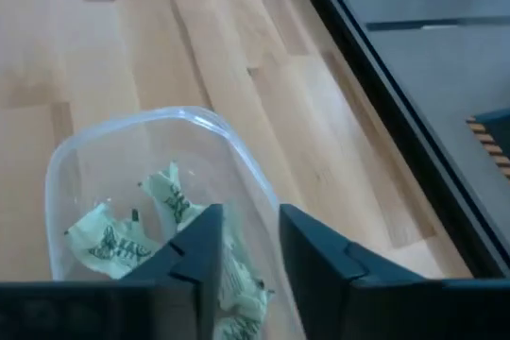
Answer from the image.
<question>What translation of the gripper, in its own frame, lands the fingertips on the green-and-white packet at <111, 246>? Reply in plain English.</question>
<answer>6.5 centimeters left, 2.8 centimeters down and 2.6 centimeters forward, relative to the hand.</answer>
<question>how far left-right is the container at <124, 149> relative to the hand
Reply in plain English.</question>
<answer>Best guess: 7.6 centimeters left.</answer>
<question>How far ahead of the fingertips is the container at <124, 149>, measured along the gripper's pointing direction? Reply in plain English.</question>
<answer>It's 9.0 centimeters.</answer>
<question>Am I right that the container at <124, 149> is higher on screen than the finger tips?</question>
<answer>Yes.</answer>
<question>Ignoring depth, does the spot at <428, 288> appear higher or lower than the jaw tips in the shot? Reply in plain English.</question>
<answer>In the shot, the spot at <428, 288> appears lower than the jaw tips.</answer>
